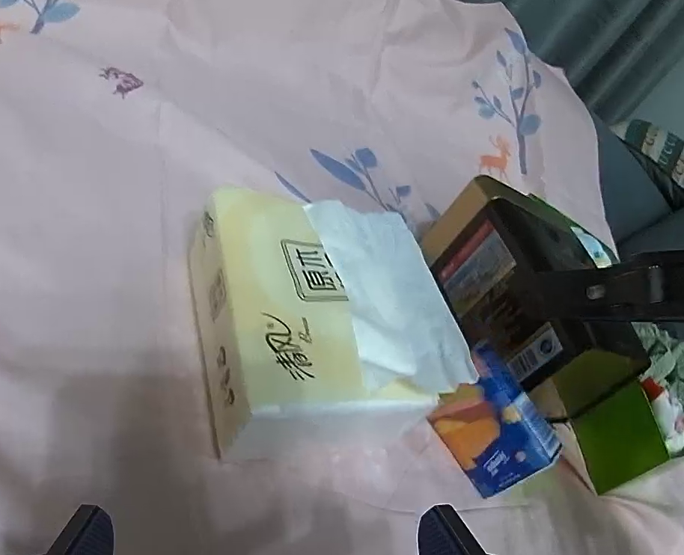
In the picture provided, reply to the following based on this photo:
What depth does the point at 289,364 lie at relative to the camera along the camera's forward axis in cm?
16.4

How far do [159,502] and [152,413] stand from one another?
0.04 m

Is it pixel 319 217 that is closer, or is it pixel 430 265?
pixel 319 217

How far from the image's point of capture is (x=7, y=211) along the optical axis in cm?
20.0

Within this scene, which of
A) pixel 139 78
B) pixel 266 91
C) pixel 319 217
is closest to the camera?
pixel 319 217

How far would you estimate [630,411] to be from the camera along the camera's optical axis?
0.957ft

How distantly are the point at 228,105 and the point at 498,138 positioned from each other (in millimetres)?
370

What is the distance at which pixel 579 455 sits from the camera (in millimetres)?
313

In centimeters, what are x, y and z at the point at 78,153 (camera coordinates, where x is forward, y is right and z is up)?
(25.3, -16.0, 8.8)

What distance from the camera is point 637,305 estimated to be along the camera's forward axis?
122 mm

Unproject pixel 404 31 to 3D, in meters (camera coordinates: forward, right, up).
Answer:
(0.528, 0.089, 0.318)

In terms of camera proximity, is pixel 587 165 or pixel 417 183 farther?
pixel 587 165

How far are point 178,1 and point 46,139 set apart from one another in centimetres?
26.3

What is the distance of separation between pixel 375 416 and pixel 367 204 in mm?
234

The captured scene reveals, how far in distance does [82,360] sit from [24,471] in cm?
5.6

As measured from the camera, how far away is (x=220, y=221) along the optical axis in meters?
0.20

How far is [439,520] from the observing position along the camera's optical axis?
0.10 meters

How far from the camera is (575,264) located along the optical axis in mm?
292

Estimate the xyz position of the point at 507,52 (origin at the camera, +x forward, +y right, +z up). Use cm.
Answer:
(58.9, 24.6, 33.7)

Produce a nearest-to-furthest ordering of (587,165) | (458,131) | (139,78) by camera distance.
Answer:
(139,78)
(458,131)
(587,165)

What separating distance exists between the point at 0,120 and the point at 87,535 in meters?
0.29

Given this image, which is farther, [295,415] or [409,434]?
[409,434]

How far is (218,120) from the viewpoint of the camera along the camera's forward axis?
35.5 centimetres
